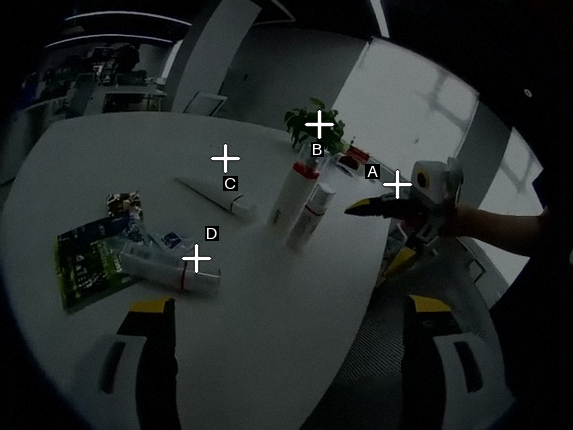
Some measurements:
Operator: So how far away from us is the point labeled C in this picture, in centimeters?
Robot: 53.6 cm.
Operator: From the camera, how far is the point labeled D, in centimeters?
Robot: 22.3 cm.
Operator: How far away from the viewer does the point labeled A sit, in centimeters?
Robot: 216.9 cm.
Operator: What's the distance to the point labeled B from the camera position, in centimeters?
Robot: 94.7 cm.
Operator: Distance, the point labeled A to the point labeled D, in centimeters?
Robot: 251.2 cm.
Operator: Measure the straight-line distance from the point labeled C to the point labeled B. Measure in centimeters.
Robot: 62.8 cm.
